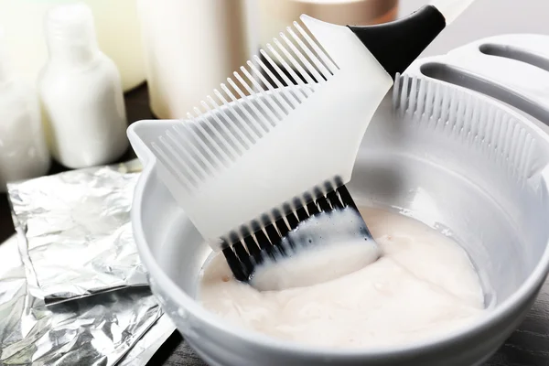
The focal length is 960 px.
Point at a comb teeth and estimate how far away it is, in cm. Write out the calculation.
Pixel: (243, 108)
Edge pixels: (170, 172), (318, 44)
Apparent size = √((318 − 170)² + (172 − 44)²) = 196 px
Real size ≈ 7.0 cm
Distance = focal length × real size / apparent size = 960 × 7.0 / 196 = 34.3 cm
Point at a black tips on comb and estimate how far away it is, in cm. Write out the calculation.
Pixel: (280, 231)
Edge pixels: (229, 265), (348, 190)
Apparent size = √((348 − 229)² + (265 − 190)²) = 141 px
Real size ≈ 5.1 cm
Distance = focal length × real size / apparent size = 960 × 5.1 / 141 = 34.7 cm
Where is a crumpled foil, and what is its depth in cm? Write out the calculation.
Pixel: (78, 231)
Edge pixels: (72, 297), (85, 169)
Apparent size = √((85 − 72)² + (297 − 169)²) = 129 px
Real size ≈ 5.4 cm
Distance = focal length × real size / apparent size = 960 × 5.4 / 129 = 40.2 cm
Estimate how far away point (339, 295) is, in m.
0.326
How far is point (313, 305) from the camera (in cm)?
32.1
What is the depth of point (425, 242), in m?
0.358
